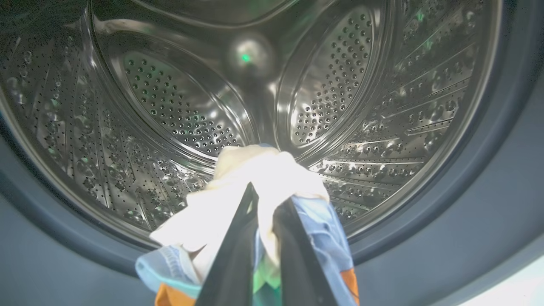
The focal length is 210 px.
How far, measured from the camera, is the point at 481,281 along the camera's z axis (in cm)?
12.1

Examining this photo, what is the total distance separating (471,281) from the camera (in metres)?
0.125

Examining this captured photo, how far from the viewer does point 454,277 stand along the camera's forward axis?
134 millimetres

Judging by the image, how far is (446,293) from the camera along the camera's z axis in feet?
0.438

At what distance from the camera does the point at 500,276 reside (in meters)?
0.114

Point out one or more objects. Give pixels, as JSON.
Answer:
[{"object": "drum", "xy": [178, 106]}]

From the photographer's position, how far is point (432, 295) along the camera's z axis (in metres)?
0.139
